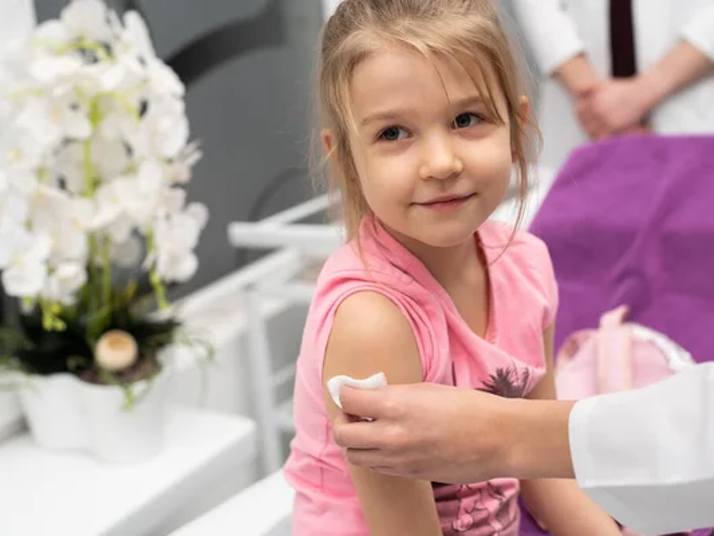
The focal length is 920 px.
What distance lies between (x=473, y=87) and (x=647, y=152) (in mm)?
929

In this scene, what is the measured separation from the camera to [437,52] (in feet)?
2.68

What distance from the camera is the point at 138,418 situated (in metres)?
1.34

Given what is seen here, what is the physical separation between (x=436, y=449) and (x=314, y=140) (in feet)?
1.31

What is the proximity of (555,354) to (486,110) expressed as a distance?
2.09 ft

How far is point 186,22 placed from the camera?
1.76 meters

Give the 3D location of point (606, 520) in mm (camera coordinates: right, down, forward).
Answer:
(280, 284, 1033)

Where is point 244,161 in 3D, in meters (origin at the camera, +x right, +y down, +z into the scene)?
(-0.24, -0.22, 1.93)

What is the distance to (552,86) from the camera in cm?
217

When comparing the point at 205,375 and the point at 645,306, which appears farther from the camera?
the point at 205,375

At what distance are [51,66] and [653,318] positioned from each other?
96cm

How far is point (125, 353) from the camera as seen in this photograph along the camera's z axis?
1330mm

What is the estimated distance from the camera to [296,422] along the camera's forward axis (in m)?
0.97

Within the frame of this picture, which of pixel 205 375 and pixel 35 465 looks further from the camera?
pixel 205 375

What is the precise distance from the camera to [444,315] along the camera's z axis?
2.98 ft

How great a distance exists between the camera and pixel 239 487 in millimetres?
1699

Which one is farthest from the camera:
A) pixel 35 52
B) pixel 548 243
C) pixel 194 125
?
pixel 194 125

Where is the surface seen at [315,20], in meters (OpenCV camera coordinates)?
(-0.09, -0.56, 2.09)

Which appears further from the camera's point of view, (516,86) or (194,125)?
(194,125)

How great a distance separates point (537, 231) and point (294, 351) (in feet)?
2.44

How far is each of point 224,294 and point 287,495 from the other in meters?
0.81

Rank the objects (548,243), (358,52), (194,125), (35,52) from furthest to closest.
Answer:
(194,125) → (548,243) → (35,52) → (358,52)

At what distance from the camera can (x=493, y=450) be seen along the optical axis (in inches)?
29.8
